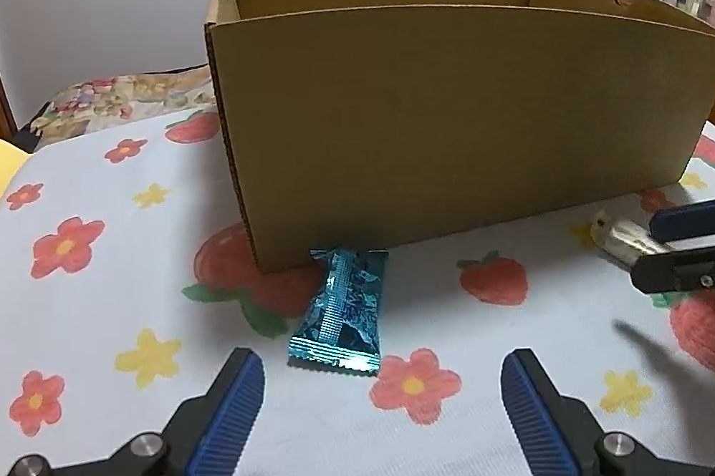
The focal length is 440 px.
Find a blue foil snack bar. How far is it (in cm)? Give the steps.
Pixel: (335, 333)
Opposite edges: (333, 366), (341, 249)
Size in pixels = sqrt((341 - 333)^2 + (366 - 249)^2) = 117 px
Actual size ≈ 5.0 cm
Distance from the camera = focal length * actual size / size in pixels = 440 * 5.0 / 117 = 18.8 cm
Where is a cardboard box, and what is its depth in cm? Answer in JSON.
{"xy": [402, 91], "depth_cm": 16.1}
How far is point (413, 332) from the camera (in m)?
0.188
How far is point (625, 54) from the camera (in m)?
0.178
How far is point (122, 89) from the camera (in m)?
1.026
